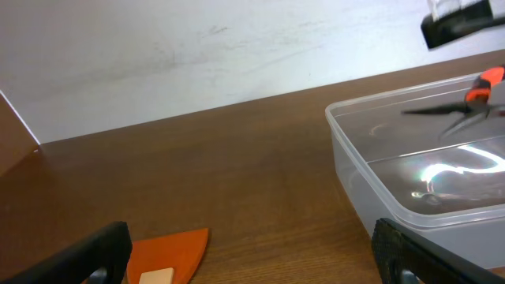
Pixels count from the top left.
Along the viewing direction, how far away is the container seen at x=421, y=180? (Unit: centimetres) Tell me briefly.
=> Roughly 31.4 cm.
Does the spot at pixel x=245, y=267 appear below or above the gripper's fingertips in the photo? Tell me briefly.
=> In the photo, the spot at pixel x=245, y=267 is below the gripper's fingertips.
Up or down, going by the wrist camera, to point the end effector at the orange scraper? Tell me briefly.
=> Down, as the camera sees it.
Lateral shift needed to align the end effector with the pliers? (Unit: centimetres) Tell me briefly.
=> Maybe 19.5 cm to the right.
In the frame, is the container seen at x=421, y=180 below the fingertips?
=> No.
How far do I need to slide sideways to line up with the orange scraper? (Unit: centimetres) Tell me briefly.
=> Something like 8.8 cm to the left.
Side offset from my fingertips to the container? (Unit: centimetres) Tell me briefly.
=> Maybe 20.8 cm to the right.
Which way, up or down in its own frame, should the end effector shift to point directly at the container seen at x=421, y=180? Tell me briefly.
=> Go down.
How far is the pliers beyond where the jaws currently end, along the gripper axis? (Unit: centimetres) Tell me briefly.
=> The pliers are 14.4 cm ahead.
